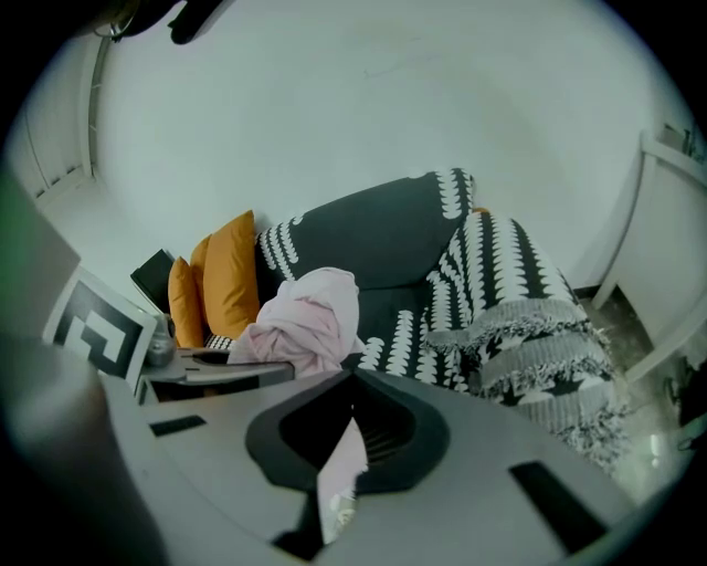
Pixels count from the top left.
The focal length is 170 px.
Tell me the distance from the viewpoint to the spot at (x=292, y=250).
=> approximately 0.596 m
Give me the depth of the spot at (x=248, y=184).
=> approximately 0.522 m
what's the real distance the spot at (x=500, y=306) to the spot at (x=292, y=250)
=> approximately 0.619 m
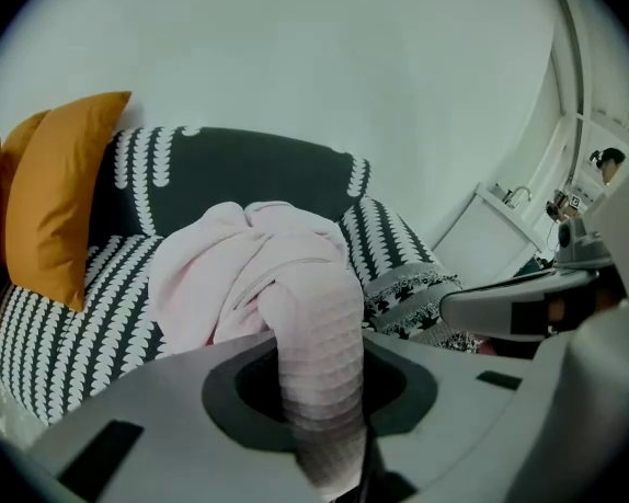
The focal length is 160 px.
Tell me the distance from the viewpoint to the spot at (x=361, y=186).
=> approximately 0.492 m
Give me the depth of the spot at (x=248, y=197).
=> approximately 0.415 m
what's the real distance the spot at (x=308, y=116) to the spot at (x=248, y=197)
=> approximately 0.285 m
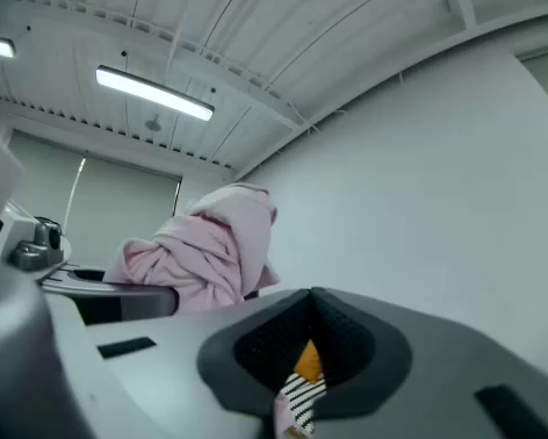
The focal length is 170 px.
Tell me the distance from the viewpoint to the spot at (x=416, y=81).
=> approximately 0.892 m
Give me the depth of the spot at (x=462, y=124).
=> approximately 0.637 m
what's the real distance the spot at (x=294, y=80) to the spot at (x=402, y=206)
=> approximately 1.544 m
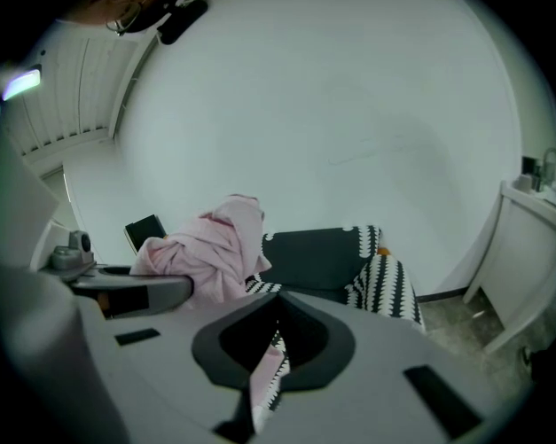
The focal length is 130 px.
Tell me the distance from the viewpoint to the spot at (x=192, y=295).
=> approximately 0.117 m
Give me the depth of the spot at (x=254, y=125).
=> approximately 0.546 m
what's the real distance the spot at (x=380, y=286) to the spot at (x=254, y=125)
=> approximately 0.839 m
